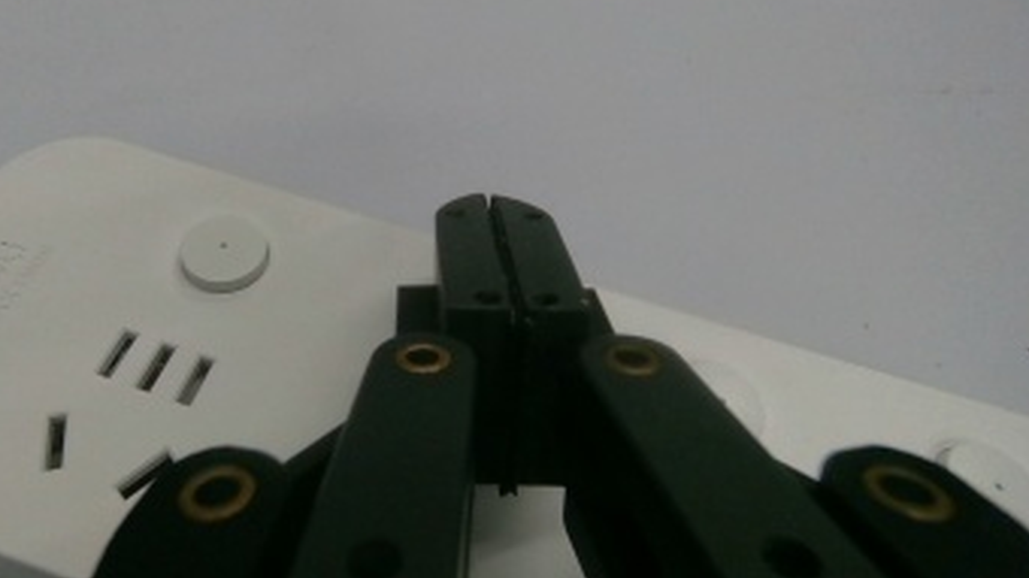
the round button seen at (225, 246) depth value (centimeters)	10.9
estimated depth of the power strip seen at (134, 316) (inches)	4.0
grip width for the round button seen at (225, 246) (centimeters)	1.3
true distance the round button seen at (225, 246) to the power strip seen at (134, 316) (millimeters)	18
